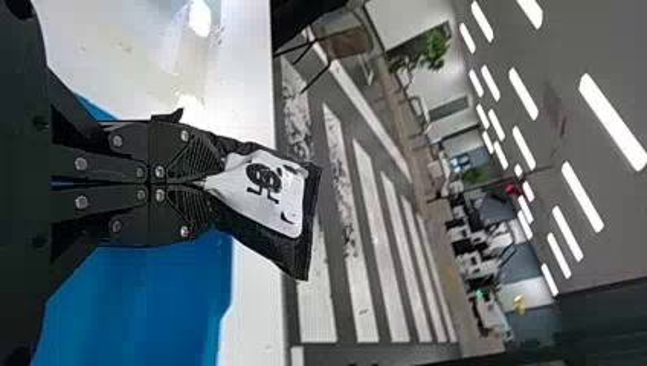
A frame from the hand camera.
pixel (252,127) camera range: 0.53 meters
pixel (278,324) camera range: 0.42 meters
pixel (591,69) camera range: 3.64 meters
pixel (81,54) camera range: 0.30 meters
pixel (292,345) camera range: 1.62 meters
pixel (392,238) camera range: 4.04 meters
